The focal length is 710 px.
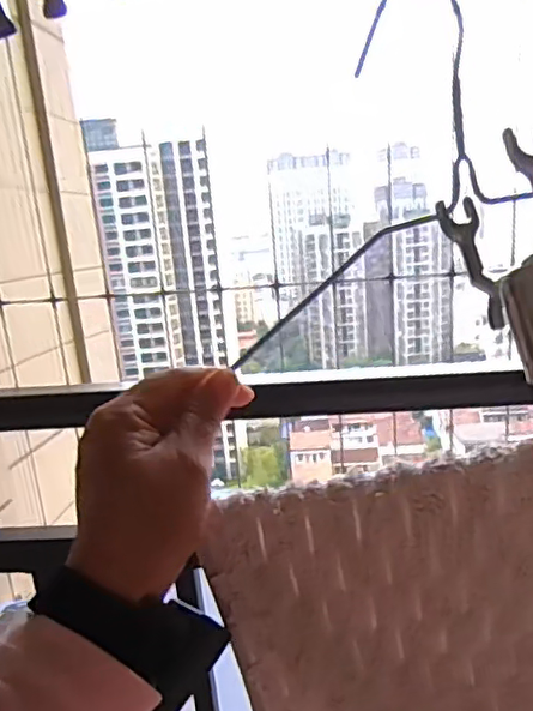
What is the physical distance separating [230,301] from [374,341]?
137mm

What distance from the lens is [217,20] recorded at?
628 millimetres

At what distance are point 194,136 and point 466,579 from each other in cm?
44.2

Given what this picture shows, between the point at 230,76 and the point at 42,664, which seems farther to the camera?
the point at 230,76

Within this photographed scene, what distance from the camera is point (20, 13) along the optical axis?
64.1 centimetres

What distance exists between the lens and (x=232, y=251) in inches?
25.46

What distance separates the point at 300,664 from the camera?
344 mm

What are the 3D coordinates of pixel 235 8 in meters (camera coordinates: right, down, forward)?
(-0.023, -0.266, 0.625)

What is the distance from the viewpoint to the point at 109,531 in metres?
0.30

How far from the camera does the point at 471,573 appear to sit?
0.36m

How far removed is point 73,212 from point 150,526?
442 millimetres

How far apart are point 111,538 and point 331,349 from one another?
32.3 centimetres

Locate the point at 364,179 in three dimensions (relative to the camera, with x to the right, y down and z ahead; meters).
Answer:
(0.085, -0.143, 0.636)

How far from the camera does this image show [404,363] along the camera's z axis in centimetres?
57.8

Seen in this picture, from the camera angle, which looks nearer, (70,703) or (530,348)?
(70,703)

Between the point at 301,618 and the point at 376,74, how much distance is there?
0.45 meters

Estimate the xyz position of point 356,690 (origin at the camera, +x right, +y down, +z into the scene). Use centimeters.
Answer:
(4.8, 17.8, 35.3)

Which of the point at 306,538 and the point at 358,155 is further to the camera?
the point at 358,155

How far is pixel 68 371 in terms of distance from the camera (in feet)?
2.23

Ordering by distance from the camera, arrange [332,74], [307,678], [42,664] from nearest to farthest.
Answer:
[42,664] < [307,678] < [332,74]

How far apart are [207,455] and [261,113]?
1.312 feet

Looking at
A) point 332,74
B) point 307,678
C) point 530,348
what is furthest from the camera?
point 332,74

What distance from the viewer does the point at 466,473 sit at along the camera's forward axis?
34.5 cm
